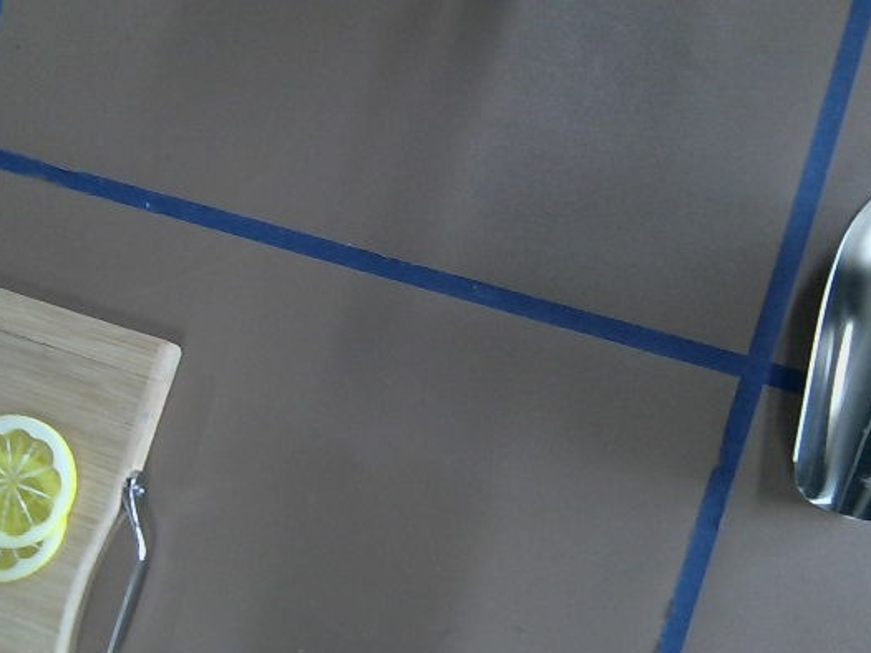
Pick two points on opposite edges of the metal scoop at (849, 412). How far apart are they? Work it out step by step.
Real span ≈ 12.3 cm
Edges: (849, 226), (849, 516)
Apparent span = 516 - 226 = 290 px
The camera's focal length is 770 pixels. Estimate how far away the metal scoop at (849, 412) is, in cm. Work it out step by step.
Distance = focal length * real span / apparent span = 770 * 12.3 / 290 = 32.7 cm
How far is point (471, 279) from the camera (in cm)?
35.1
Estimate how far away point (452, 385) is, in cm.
34.9
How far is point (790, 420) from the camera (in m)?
0.331
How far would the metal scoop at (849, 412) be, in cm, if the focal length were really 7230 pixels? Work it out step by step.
Distance = focal length * real span / apparent span = 7230 * 12.3 / 290 = 306.7 cm
